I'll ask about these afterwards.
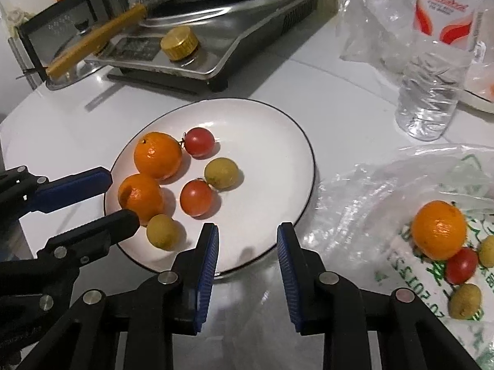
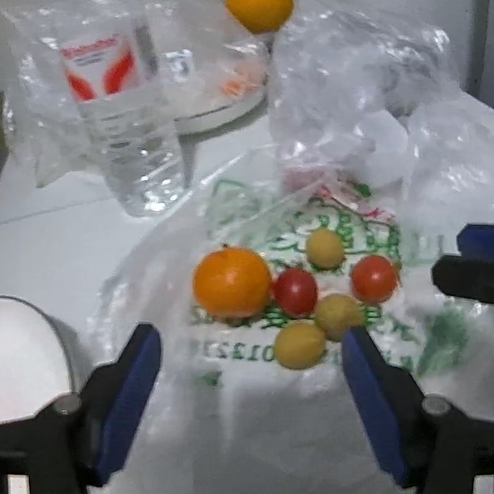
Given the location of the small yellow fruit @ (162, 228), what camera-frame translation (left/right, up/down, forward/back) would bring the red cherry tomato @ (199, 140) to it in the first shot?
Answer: 1.8 centimeters to the left; 6.8 centimeters down; 5.3 centimeters back
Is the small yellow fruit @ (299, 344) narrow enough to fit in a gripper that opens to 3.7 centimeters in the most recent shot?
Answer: yep
